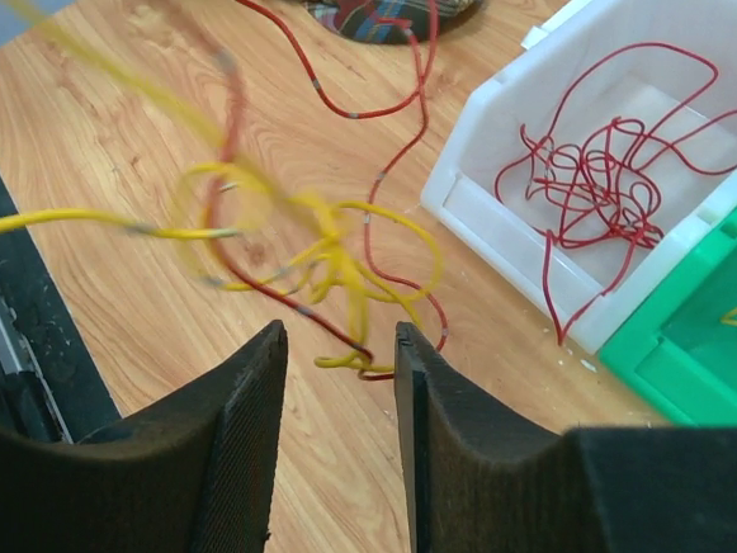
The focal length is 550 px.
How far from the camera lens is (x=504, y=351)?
28.5 cm

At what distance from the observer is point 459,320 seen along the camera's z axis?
0.973 ft

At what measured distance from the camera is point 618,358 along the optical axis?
0.786 ft

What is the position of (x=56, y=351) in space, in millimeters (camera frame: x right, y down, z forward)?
(-197, 47, 341)

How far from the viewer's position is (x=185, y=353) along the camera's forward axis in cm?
31.5

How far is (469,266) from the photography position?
309 mm

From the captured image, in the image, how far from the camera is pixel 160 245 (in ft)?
1.15

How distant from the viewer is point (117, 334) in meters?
0.33

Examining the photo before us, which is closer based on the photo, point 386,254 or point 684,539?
point 684,539

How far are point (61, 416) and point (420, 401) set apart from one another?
305 millimetres

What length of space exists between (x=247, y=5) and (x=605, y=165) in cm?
31.2

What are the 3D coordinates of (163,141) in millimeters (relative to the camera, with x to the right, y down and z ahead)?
(-149, -98, 390)

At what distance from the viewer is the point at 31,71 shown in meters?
0.45

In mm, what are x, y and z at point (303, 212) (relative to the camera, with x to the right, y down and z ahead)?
(-41, -41, 344)

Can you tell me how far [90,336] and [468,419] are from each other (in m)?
0.31

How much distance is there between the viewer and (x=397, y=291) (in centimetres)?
31.0

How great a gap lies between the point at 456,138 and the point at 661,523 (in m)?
0.26

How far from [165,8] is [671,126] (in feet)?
1.32

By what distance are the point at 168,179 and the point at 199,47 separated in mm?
127

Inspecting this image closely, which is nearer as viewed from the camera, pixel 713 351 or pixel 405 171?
pixel 713 351

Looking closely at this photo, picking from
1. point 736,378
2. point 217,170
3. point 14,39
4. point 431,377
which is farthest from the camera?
point 14,39

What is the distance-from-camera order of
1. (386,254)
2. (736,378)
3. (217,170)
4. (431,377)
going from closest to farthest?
(431,377)
(736,378)
(386,254)
(217,170)

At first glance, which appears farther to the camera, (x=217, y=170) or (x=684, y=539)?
(x=217, y=170)
